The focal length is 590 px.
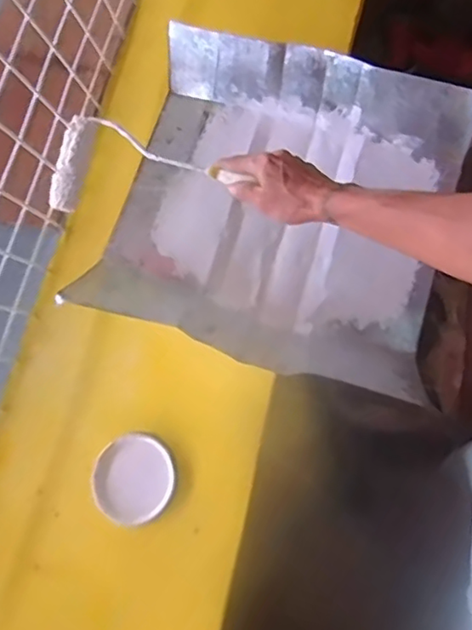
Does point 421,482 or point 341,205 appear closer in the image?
point 341,205

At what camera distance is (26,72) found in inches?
31.48

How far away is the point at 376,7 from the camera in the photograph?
4.559 ft

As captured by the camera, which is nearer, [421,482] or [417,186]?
[417,186]

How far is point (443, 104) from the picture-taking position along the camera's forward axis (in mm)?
653

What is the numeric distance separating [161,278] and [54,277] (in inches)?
5.66

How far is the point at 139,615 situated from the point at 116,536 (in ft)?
0.261

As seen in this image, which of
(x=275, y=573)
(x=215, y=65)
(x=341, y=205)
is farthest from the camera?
(x=275, y=573)

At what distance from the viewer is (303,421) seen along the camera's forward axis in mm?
1321

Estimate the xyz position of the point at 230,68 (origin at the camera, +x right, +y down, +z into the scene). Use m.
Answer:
(-0.008, -0.312, 0.707)

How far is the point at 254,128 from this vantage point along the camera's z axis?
29.76 inches

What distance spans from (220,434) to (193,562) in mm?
134

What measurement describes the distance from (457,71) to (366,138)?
3.213ft

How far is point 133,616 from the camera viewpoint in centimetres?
70.6

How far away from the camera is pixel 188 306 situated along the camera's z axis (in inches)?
27.98

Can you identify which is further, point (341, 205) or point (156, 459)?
point (156, 459)

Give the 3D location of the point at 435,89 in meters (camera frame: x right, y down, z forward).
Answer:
(0.234, -0.262, 0.640)

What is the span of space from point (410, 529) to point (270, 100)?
95.8 cm

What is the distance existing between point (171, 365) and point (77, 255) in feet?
0.605

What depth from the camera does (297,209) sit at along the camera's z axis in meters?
0.584

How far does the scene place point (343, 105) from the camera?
0.705 metres

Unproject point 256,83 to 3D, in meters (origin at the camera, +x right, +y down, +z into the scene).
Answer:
(0.025, -0.296, 0.716)

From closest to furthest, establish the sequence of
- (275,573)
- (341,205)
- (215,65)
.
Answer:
1. (341,205)
2. (215,65)
3. (275,573)
